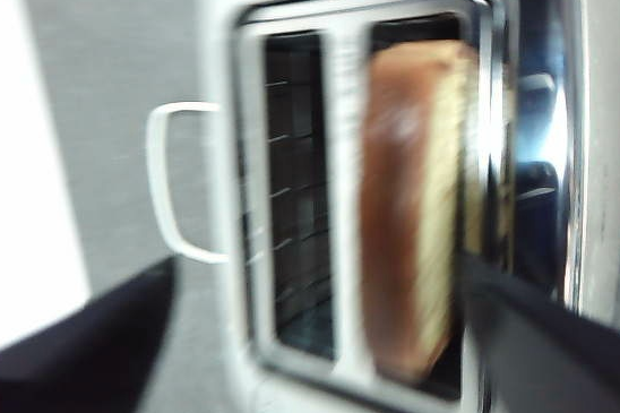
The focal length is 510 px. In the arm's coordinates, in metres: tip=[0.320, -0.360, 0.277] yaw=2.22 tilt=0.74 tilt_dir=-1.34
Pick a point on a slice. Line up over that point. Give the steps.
Slice: at (412, 212)
Where the gripper would land: (389, 263)
Error right in the picture ≈ 0.006 m
Error up in the picture ≈ 0.015 m
Picture right, in the arm's axes = (cos(yaw), sin(yaw)) = (cos(2.22), sin(2.22)) = (-0.605, 0.797)
Picture up, in the arm's axes = (-sin(yaw), cos(yaw)) = (-0.797, -0.605)
Move = error right × picture right + error up × picture up = 0.006 × (-0.605, 0.797) + 0.015 × (-0.797, -0.605) = (-0.016, -0.004) m
Goal = tip + move = (0.320, -0.360) + (-0.016, -0.004) = (0.304, -0.364) m
Distance to move = √((-0.016)² + (-0.004)²) = 0.016 m
Lined up before moving (within 0.02 m)? 0.016 < 0.02, so yes
